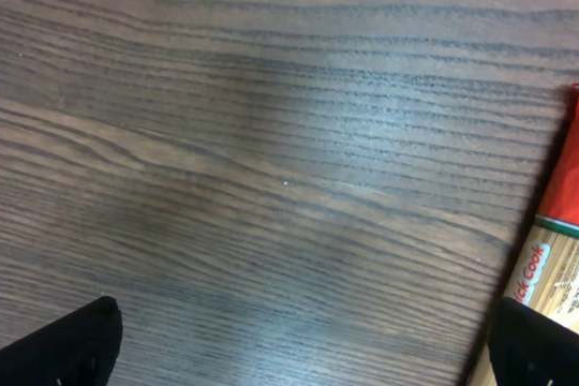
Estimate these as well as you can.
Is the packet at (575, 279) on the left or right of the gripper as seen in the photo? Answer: right
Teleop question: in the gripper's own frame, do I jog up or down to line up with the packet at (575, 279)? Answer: down
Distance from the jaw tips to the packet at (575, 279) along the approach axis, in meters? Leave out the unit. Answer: 0.060
